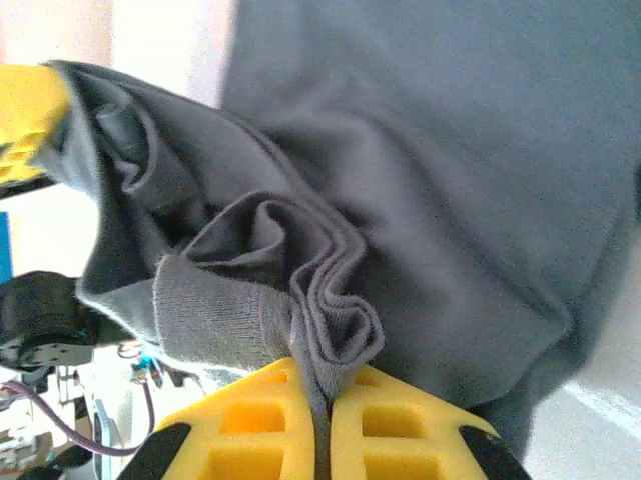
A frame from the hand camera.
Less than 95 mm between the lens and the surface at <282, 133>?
No
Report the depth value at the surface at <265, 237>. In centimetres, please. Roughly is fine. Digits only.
12
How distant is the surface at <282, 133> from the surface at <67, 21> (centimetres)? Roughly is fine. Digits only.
52
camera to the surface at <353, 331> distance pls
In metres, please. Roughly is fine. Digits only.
0.09
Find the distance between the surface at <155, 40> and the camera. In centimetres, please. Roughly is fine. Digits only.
40
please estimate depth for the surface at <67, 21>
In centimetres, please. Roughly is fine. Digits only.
53
